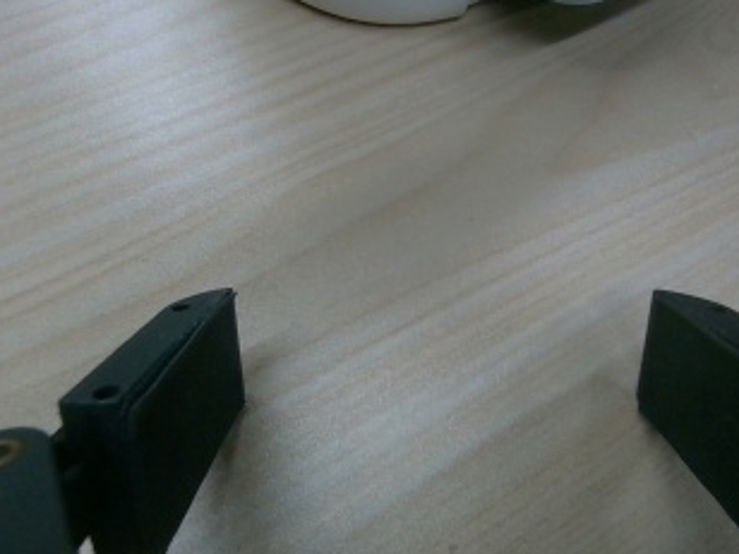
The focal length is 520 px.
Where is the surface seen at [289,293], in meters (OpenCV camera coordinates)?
(-0.018, 0.004, 0.120)

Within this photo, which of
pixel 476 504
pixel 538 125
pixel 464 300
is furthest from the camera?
pixel 538 125

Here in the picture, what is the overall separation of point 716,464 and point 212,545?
8.5 centimetres

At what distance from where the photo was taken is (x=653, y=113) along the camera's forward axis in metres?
0.146

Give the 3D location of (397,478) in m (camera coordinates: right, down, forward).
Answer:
(0.005, 0.039, 0.100)

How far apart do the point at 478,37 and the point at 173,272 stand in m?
0.116

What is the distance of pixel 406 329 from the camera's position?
11.5 cm

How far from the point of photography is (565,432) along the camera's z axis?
10.3 cm

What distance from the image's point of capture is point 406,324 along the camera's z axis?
11.5 cm

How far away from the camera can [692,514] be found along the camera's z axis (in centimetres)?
9.5

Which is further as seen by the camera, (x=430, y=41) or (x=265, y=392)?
(x=430, y=41)

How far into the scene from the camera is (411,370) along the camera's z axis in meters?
0.110

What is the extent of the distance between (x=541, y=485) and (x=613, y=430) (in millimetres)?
19

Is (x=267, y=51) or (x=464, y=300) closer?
(x=464, y=300)

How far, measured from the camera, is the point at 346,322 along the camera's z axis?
11.6 centimetres

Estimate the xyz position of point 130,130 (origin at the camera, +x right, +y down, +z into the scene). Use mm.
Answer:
(-64, -40, 145)

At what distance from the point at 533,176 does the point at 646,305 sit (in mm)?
43

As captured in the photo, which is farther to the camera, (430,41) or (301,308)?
(430,41)

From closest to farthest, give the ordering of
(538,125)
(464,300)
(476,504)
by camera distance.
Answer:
(476,504) → (464,300) → (538,125)

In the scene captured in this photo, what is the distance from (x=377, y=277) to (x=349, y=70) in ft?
0.233

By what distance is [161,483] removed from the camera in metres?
0.066

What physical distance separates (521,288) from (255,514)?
0.240ft

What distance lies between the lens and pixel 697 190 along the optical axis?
0.432 ft
